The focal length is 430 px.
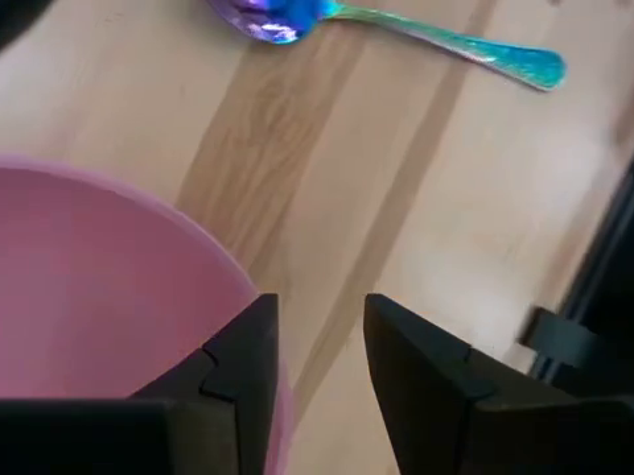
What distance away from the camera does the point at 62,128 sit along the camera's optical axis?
0.154 m

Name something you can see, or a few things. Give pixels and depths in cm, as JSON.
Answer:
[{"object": "pink bowl", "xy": [33, 290], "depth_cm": 15.8}]

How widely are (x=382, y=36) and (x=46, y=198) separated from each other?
0.158 meters

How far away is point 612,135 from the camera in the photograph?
26.1 centimetres

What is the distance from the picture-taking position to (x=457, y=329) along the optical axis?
0.242 meters

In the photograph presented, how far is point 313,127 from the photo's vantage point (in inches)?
7.55

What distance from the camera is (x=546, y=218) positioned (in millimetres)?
252

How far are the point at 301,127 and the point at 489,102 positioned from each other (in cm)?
10.3

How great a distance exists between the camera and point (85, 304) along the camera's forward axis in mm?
165

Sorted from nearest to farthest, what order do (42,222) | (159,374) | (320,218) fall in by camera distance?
(42,222) → (159,374) → (320,218)

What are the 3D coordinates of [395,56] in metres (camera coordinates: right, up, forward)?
(0.036, 0.084, 0.201)

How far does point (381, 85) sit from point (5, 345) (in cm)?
19.4

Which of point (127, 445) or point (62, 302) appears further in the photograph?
point (62, 302)

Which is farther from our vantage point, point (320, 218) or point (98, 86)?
point (320, 218)

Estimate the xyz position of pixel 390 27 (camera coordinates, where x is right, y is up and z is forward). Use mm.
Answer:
(33, 96, 198)

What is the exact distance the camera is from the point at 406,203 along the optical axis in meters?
0.216

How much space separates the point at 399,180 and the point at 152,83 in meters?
0.120

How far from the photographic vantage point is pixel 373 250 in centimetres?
21.3
